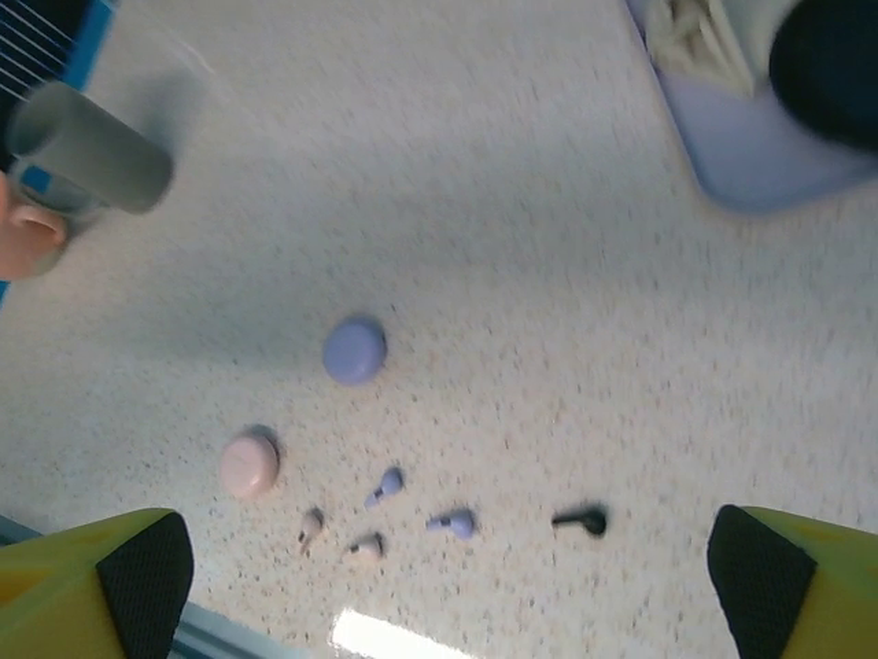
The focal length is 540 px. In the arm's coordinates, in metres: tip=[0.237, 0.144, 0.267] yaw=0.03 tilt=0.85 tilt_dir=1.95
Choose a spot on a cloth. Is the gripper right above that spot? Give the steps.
Cloth: at (700, 35)
Where the gripper would land: (606, 517)
Offset right in the picture ≈ 0.095 m
Offset up in the picture ≈ 0.297 m
Picture right, in the arm's axes = (cos(yaw), sin(yaw)) = (cos(0.03), sin(0.03)) = (1.000, 0.030)
Picture up, in the arm's axes = (-sin(yaw), cos(yaw)) = (-0.030, 1.000)
Move = offset right * picture right + offset up * picture up = 0.095 * (1.000, 0.030) + 0.297 * (-0.030, 1.000) = (0.086, 0.300) m
Goal = tip + move = (0.237, 0.144) + (0.086, 0.300) = (0.323, 0.444) m
Distance to move = sqrt(0.086^2 + 0.300^2) = 0.312 m
Lined up (within 0.02 m)? 0.312 >= 0.02, so no
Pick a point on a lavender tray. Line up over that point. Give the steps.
Lavender tray: at (741, 165)
Where the gripper would land: (606, 517)
Offset right in the picture ≈ 0.107 m
Offset up in the picture ≈ 0.212 m
Picture right, in the arm's axes = (cos(yaw), sin(yaw)) = (cos(0.03), sin(0.03)) = (1.000, 0.030)
Picture up, in the arm's axes = (-sin(yaw), cos(yaw)) = (-0.030, 1.000)
Move = offset right * picture right + offset up * picture up = 0.107 * (1.000, 0.030) + 0.212 * (-0.030, 1.000) = (0.101, 0.215) m
Goal = tip + move = (0.237, 0.144) + (0.101, 0.215) = (0.338, 0.359) m
Distance to move = sqrt(0.101^2 + 0.215^2) = 0.238 m
Already lined up (within 0.02 m)? 0.238 >= 0.02, so no
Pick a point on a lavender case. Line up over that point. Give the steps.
Lavender case: at (357, 349)
Where the gripper would land: (606, 517)
Offset right in the picture ≈ -0.162 m
Offset up in the picture ≈ 0.120 m
Picture right, in the arm's axes = (cos(yaw), sin(yaw)) = (cos(0.03), sin(0.03)) = (1.000, 0.030)
Picture up, in the arm's axes = (-sin(yaw), cos(yaw)) = (-0.030, 1.000)
Move = offset right * picture right + offset up * picture up = -0.162 * (1.000, 0.030) + 0.120 * (-0.030, 1.000) = (-0.166, 0.115) m
Goal = tip + move = (0.237, 0.144) + (-0.166, 0.115) = (0.071, 0.259) m
Distance to move = sqrt((-0.166)^2 + 0.115^2) = 0.202 m
Already lined up (within 0.02 m)? 0.202 >= 0.02, so no
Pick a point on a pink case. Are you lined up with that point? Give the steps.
Pink case: at (250, 464)
Where the gripper would land: (606, 517)
Offset right in the picture ≈ -0.256 m
Offset up in the picture ≈ 0.041 m
Picture right, in the arm's axes = (cos(yaw), sin(yaw)) = (cos(0.03), sin(0.03)) = (1.000, 0.030)
Picture up, in the arm's axes = (-sin(yaw), cos(yaw)) = (-0.030, 1.000)
Move = offset right * picture right + offset up * picture up = -0.256 * (1.000, 0.030) + 0.041 * (-0.030, 1.000) = (-0.257, 0.033) m
Goal = tip + move = (0.237, 0.144) + (-0.257, 0.033) = (-0.020, 0.177) m
Distance to move = sqrt((-0.257)^2 + 0.033^2) = 0.259 m
Lined up (within 0.02 m)? 0.259 >= 0.02, so no
